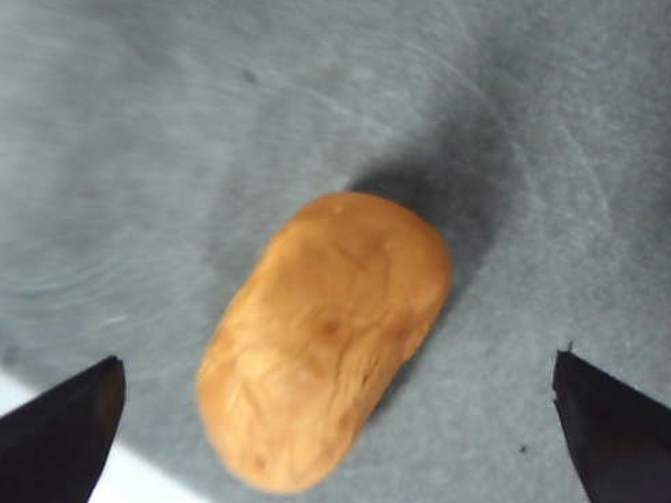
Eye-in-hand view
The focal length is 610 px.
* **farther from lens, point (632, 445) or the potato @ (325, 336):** potato @ (325, 336)
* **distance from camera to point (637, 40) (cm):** 16.8
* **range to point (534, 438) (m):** 0.190
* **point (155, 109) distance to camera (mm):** 211
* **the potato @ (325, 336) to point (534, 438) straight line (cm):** 8.1
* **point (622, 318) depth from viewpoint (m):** 0.179
